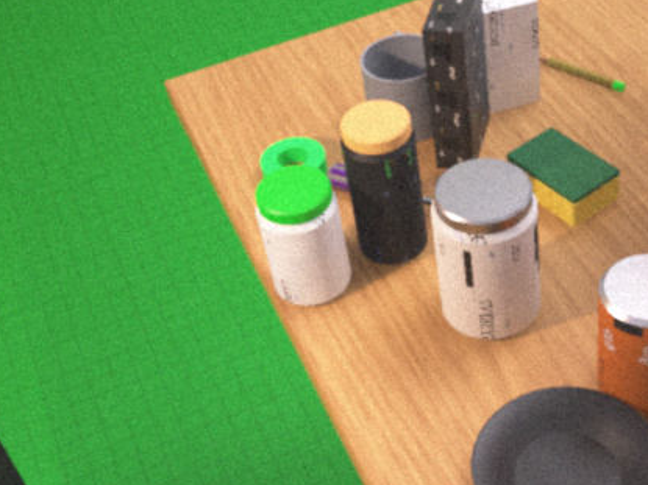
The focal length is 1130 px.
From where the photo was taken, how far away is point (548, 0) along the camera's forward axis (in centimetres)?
129.9

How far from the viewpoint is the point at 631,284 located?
2.667 ft

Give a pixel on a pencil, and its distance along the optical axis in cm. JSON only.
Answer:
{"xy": [584, 74], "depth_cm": 117.3}

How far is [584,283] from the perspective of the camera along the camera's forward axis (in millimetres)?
970

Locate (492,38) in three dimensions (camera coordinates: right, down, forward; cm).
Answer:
(16.5, -20.1, 110.0)

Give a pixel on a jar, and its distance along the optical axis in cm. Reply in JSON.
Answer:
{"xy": [487, 248], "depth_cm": 86.2}

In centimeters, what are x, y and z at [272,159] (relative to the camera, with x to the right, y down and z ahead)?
(-5.0, -8.2, 112.9)

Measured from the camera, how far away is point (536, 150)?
41.49 inches

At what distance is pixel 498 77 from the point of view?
1.13 metres

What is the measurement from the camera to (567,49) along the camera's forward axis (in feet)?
4.02

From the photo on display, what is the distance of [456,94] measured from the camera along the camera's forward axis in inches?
40.93

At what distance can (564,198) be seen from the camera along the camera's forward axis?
3.314ft
